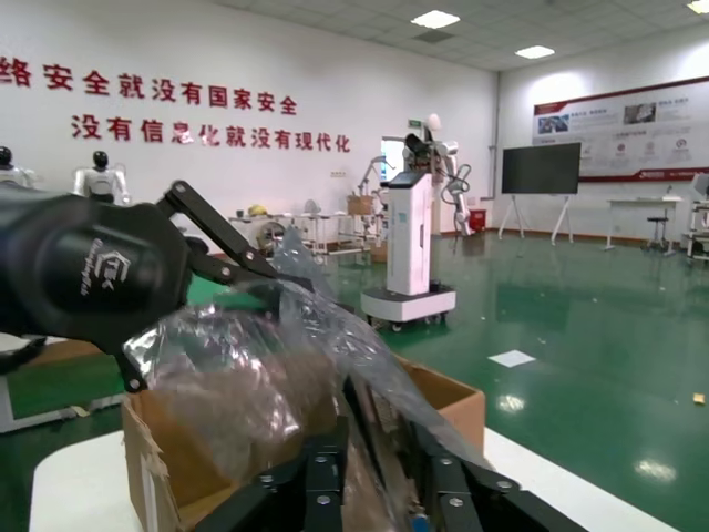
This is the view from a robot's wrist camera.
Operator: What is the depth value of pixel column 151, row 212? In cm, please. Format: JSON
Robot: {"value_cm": 23.0}
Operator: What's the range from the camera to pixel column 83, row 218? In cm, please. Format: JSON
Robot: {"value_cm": 21.1}
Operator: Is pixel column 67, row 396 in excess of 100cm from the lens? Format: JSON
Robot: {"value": true}
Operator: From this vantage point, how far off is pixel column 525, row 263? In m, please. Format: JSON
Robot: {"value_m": 6.053}
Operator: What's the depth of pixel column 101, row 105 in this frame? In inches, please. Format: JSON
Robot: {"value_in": 204.8}
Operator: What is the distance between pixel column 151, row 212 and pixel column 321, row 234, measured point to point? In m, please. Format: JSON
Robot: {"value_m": 6.275}
